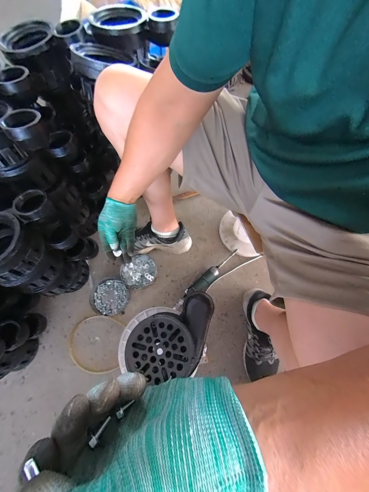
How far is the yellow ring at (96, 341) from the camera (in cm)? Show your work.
Opposite edges: (96, 315), (96, 374)
Actual size across the view: about 20.3 cm
Apparent size = 374 - 315 = 59 px
Focal length: about 190 px
Depth = focal length * actual size / apparent size = 190 * 20.3 / 59 = 65.4 cm
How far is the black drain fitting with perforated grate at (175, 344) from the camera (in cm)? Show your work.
Opposite edges: (186, 296), (186, 377)
Actual size across the view: about 17.8 cm
Apparent size = 377 - 296 = 81 px
Depth = focal length * actual size / apparent size = 190 * 17.8 / 81 = 41.8 cm
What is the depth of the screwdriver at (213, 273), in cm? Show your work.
Opposite edges: (184, 297), (237, 250)
Actual size across the view: about 26.0 cm
Apparent size = sqrt((237 - 184)^2 + (297 - 250)^2) = 71 px
Depth = focal length * actual size / apparent size = 190 * 26.0 / 71 = 69.6 cm
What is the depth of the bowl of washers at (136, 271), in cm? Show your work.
Opposite edges: (119, 271), (157, 271)
Actual size across the view: about 14.1 cm
Apparent size = 157 - 119 = 38 px
Depth = focal length * actual size / apparent size = 190 * 14.1 / 38 = 70.5 cm
